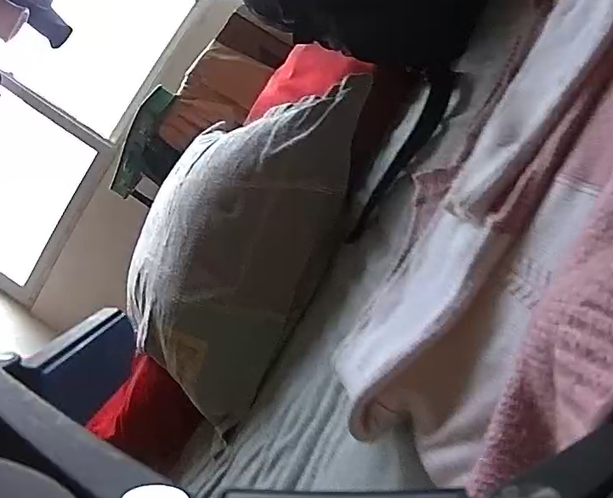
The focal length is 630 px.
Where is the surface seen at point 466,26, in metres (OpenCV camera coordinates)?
(0.181, -0.251, 0.673)

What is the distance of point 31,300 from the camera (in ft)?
8.610

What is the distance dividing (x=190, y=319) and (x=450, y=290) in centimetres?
47.7

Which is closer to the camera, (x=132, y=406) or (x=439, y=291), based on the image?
(x=439, y=291)

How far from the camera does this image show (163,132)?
6.337 ft

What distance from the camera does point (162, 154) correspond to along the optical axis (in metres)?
1.962

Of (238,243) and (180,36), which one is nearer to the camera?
(238,243)

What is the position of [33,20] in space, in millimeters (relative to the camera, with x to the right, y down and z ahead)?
(-1084, -859, 2201)

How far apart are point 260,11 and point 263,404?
1.777 ft

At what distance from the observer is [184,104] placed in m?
1.901

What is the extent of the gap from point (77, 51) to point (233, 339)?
85.98 inches

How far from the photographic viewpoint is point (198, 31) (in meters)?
2.451

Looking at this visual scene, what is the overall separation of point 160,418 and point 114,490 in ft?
2.838

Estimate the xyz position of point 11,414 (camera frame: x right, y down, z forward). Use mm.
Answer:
(-41, 24, 81)

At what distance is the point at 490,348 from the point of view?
0.297m

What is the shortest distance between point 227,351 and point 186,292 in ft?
0.333

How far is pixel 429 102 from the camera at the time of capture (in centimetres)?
62.0

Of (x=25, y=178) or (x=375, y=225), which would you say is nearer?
(x=375, y=225)

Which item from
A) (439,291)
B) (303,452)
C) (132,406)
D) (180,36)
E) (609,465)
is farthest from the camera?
(180,36)

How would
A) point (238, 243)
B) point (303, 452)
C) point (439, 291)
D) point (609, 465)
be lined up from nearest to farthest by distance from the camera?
point (609, 465), point (439, 291), point (303, 452), point (238, 243)

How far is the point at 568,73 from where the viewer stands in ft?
1.114

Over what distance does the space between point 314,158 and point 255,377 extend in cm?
26.0

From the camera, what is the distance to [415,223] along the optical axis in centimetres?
49.0
